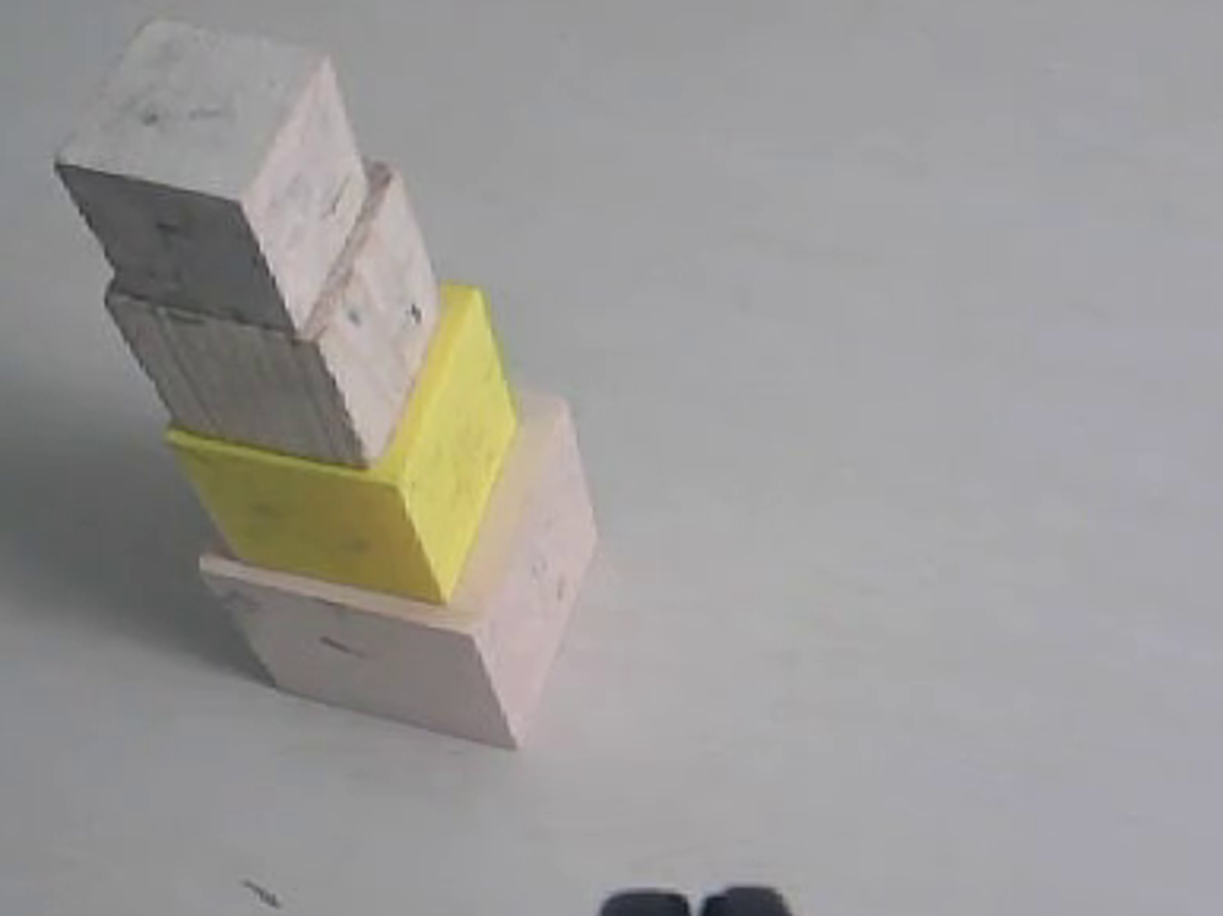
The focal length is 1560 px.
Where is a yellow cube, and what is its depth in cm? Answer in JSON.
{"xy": [346, 489], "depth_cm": 36.6}
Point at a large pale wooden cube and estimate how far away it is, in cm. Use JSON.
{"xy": [413, 638], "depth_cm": 42.0}
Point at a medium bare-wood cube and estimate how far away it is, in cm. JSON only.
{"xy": [267, 356], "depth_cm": 32.7}
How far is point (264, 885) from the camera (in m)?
0.460
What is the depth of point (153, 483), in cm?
53.7
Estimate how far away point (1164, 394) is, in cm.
51.8
